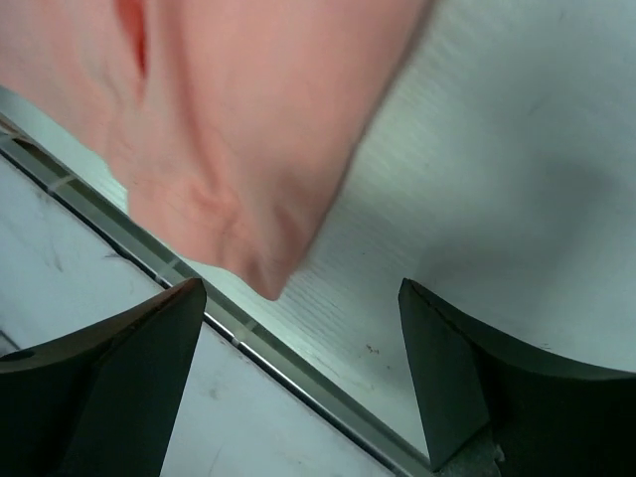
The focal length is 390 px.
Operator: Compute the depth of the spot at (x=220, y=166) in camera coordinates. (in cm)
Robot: Around 15.8 centimeters.
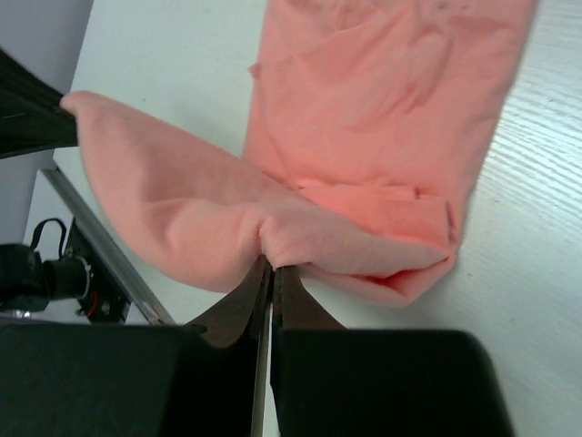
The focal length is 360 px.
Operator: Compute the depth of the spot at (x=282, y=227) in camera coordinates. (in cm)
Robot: Around 13.9 centimeters.
